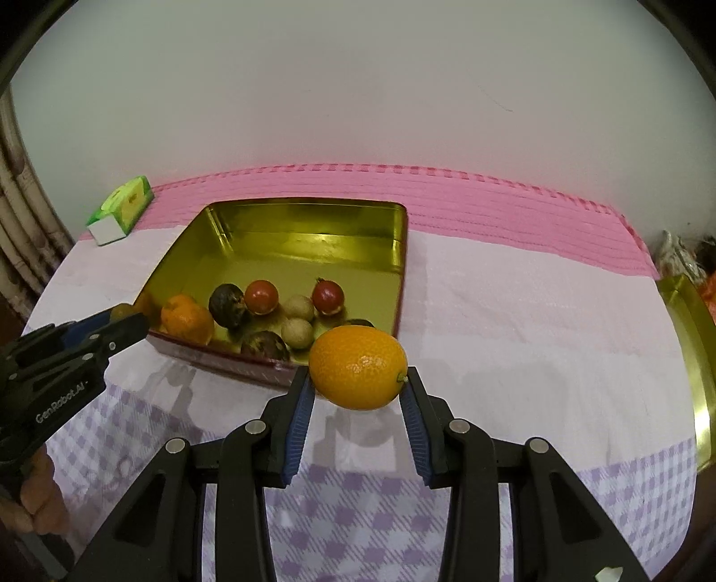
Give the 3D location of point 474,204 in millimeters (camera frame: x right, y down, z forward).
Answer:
(160, -133, 329)

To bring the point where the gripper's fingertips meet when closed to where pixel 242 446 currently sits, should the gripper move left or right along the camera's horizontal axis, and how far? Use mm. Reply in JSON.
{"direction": "left", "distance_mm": 33}

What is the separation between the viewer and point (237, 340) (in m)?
0.229

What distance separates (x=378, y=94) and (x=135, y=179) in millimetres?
483

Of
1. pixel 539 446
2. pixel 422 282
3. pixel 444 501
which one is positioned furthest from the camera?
pixel 422 282

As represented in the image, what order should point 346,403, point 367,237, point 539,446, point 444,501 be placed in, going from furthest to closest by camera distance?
point 367,237 > point 444,501 > point 346,403 > point 539,446

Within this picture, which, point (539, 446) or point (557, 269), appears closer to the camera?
point (539, 446)

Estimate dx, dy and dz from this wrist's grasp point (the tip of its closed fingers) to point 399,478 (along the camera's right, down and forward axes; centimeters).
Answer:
(2.9, 8.1, 2.8)

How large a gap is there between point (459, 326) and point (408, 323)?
0.148 feet

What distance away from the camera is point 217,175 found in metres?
0.432

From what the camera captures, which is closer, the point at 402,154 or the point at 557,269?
the point at 557,269

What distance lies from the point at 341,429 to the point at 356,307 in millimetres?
106

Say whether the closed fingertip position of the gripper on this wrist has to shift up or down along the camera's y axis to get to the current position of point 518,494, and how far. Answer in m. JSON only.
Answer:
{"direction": "down", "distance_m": 0.018}

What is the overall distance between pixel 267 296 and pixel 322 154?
11.42 inches

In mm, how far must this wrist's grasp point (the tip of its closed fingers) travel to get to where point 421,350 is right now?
100

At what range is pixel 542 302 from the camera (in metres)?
0.232

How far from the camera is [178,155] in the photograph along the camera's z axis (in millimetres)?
410

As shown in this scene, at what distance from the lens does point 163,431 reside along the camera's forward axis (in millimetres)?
177

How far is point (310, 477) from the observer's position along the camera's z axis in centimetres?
16.1

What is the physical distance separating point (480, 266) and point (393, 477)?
0.215m

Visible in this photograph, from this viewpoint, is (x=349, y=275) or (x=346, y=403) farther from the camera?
(x=349, y=275)

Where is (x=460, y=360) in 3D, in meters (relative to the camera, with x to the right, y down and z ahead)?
(0.084, 0.045, 0.206)

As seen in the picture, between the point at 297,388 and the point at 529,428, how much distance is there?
18.1 cm

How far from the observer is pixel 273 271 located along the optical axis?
10.87 inches

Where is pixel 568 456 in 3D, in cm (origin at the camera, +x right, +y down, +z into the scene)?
(17.0, 12.2, 14.4)

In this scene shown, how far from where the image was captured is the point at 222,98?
1.058 feet

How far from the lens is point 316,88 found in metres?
0.310
